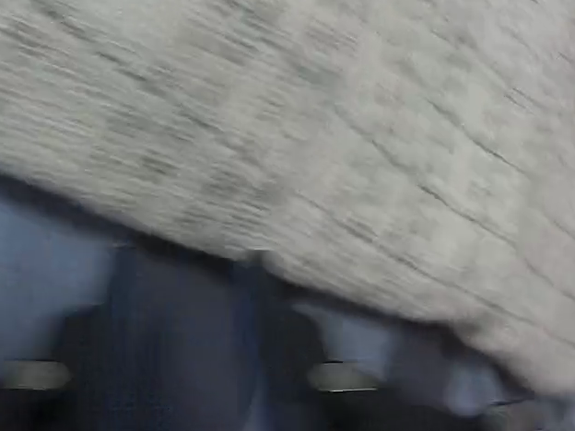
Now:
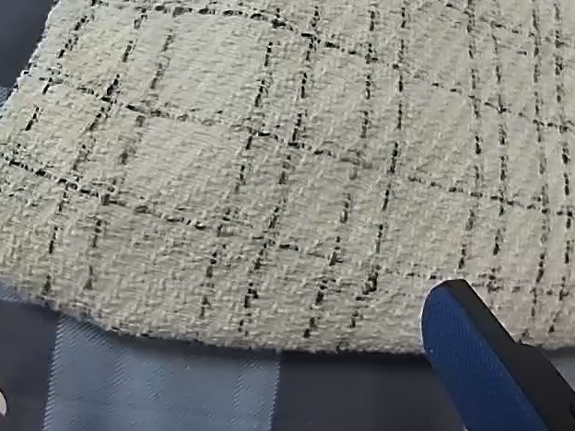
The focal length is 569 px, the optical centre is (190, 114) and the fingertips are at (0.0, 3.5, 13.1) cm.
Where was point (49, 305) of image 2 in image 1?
out of view
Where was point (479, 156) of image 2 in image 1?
[379, 105]
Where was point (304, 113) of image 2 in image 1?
out of view
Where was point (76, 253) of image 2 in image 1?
out of view
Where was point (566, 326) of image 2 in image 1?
[395, 292]
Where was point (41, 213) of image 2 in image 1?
out of view
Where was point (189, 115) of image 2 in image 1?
out of view
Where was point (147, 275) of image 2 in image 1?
[46, 108]
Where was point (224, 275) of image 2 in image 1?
[129, 134]
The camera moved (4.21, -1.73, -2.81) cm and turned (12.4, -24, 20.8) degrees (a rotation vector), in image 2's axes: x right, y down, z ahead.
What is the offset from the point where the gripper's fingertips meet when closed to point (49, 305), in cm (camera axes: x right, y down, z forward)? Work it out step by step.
In image 1: out of view, so can't triangulate
Estimated depth ≈ 17.4 cm
Right of the camera ≈ -4.6 cm
Down from the camera ≈ 6.2 cm
From the fingertips = (right, down, depth) - fingertips = (-4.6, 6.2, 17.4) - (0.0, 3.5, 13.1) = (-4.6, 2.7, 4.3) cm
Between the fingers? no
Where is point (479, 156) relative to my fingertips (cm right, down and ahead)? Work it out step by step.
In image 1: (379, 105)
Lens distortion: too large to triangulate
Estimated depth ≈ 18.8 cm
Right of the camera ≈ 10.5 cm
Down from the camera ≈ 1.5 cm
From the fingertips = (right, down, depth) - fingertips = (10.5, 1.5, 18.8) - (0.0, 3.5, 13.1) = (10.5, -2.0, 5.7) cm
Between the fingers? no
